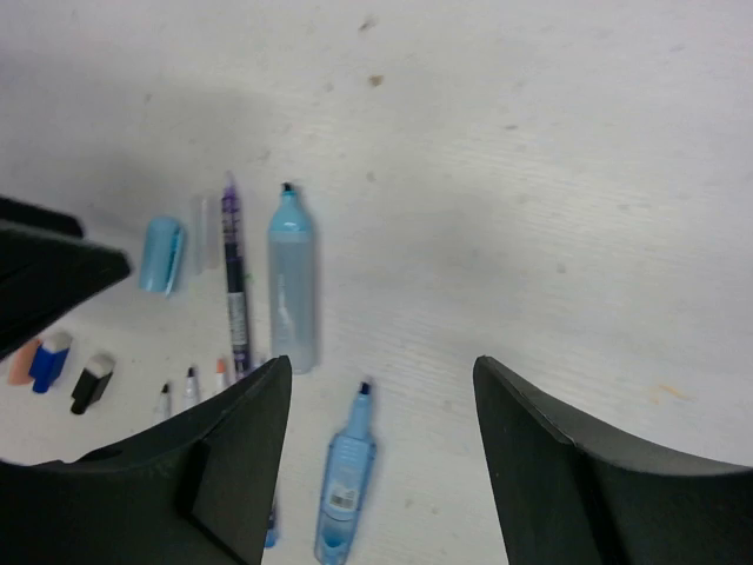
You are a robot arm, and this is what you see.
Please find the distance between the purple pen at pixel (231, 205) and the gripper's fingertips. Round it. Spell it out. Fourteen centimetres.
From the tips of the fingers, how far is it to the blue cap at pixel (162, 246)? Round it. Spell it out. Sixteen centimetres.
